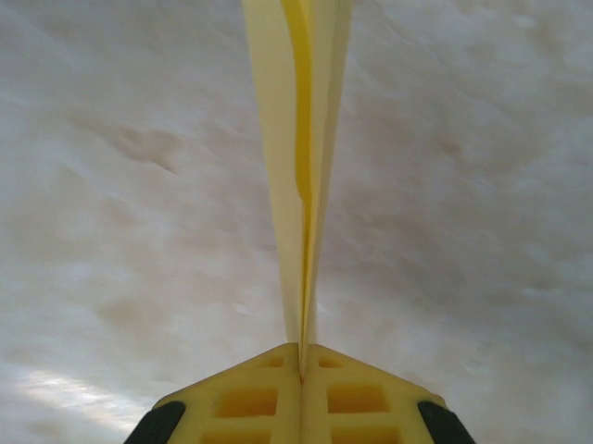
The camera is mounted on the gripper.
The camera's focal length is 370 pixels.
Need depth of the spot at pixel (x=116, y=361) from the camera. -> 233 millimeters
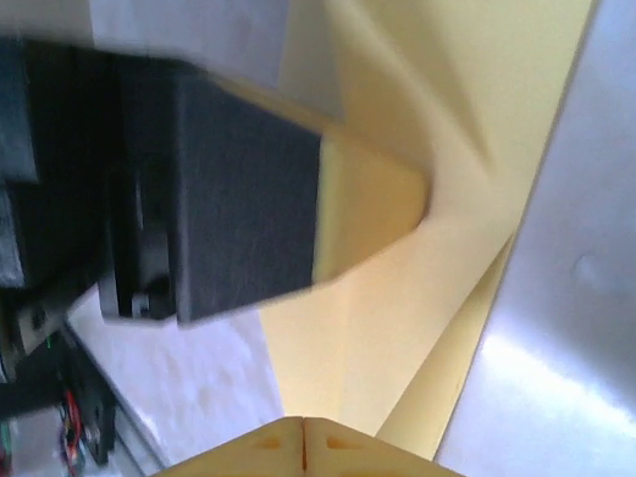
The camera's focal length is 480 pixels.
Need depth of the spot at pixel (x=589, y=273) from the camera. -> 105 millimeters
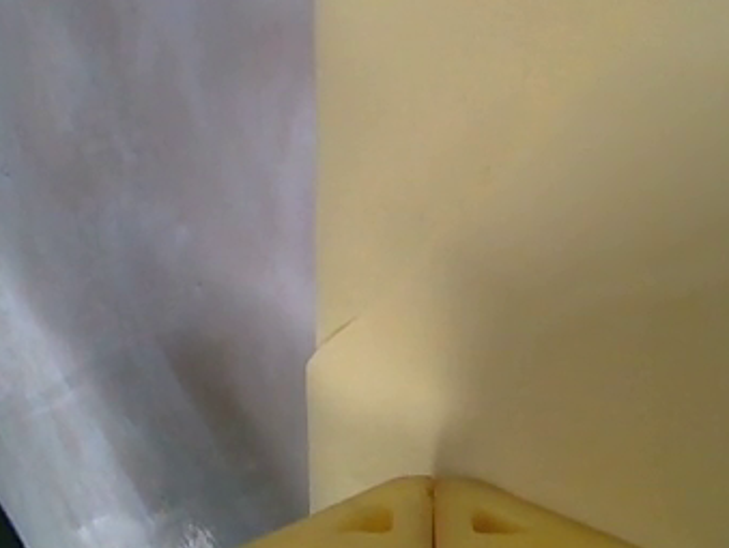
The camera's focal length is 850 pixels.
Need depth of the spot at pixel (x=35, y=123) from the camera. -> 185 millimeters
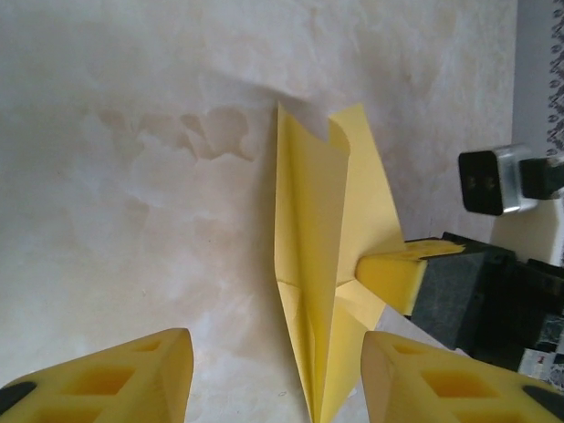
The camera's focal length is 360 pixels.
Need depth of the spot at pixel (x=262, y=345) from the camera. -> 204 millimeters
